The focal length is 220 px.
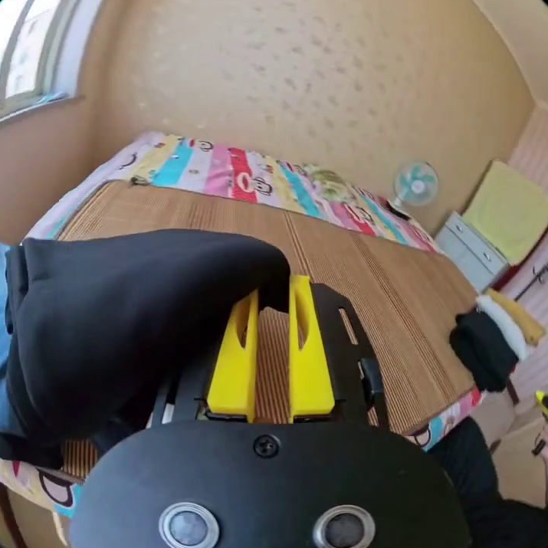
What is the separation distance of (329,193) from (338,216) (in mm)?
277

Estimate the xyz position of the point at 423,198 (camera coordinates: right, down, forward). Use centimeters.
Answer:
(118.9, -61.1, 142.7)

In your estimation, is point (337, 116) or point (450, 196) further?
point (450, 196)

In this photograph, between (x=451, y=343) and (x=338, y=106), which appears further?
(x=338, y=106)

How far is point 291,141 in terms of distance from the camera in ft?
4.539

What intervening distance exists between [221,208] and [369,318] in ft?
2.006

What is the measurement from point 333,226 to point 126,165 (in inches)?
38.35

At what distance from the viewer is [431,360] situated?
22.34 inches

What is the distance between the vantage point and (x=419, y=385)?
0.477 metres

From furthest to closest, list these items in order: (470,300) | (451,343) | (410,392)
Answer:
(470,300) > (451,343) > (410,392)

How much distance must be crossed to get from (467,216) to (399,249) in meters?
1.834

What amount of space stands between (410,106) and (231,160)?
4.855ft

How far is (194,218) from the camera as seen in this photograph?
66.0 centimetres

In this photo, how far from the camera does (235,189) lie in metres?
0.891

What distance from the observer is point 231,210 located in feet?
2.485

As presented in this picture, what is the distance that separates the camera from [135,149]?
0.912m

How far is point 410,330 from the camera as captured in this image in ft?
2.068

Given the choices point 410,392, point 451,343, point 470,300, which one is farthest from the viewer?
point 470,300

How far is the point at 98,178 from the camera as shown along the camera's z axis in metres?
0.650

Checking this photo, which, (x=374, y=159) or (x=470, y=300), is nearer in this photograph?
(x=470, y=300)

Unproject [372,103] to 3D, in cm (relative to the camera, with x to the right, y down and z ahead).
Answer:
(72.0, -125.8, 120.7)

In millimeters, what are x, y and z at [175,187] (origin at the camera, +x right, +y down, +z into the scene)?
(-386, -338, 760)

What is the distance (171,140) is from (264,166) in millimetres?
624
